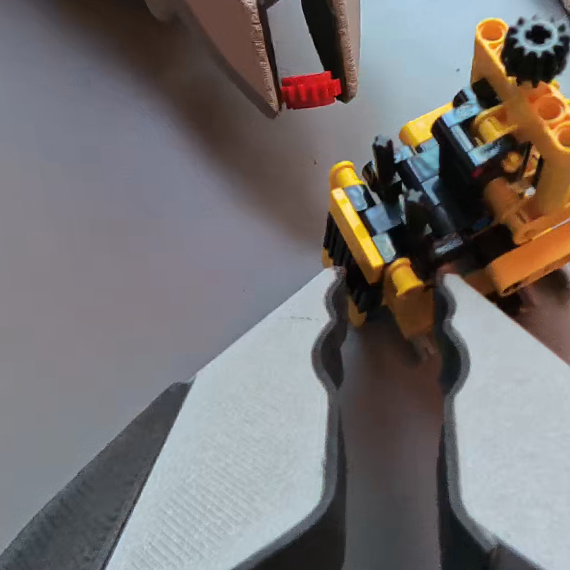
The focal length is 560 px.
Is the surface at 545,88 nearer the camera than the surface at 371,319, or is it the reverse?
The surface at 545,88 is nearer the lens.
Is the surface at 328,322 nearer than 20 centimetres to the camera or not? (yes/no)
Yes.
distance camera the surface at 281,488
Close to 7.5 centimetres.
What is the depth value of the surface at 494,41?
The camera is 11.5 centimetres from the surface at 494,41.
